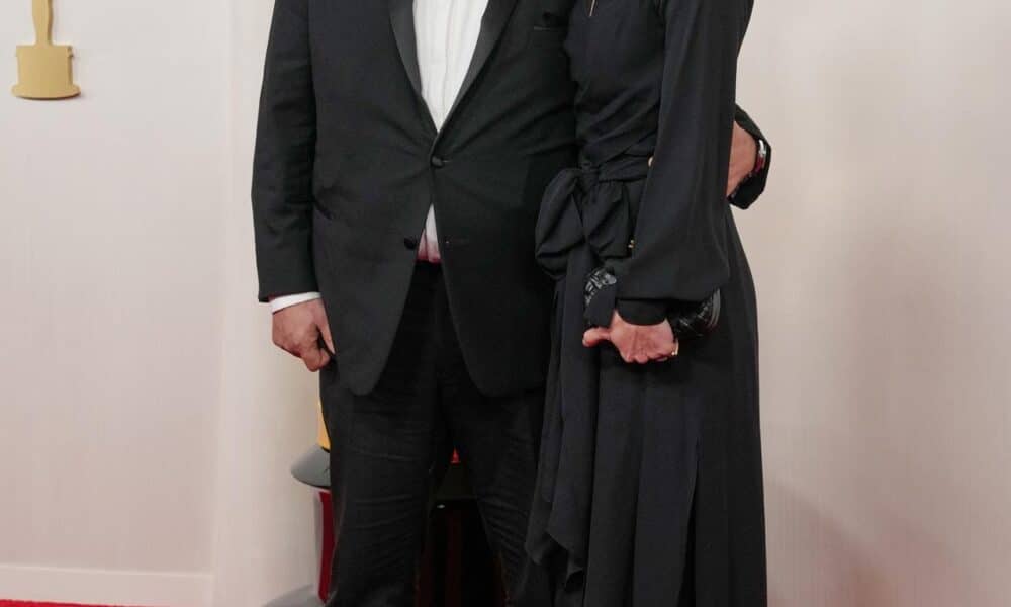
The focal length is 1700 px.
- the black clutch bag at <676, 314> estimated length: 0.23 meters
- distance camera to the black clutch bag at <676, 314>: 2.82 meters
